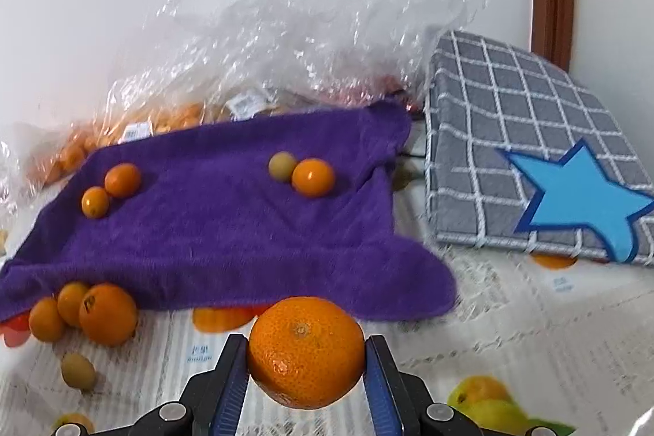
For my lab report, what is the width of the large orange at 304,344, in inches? 1.4 in
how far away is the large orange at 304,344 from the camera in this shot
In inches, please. 4.1 in
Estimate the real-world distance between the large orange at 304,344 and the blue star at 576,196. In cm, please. 26.5 cm
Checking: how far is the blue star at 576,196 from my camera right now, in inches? 9.0 in
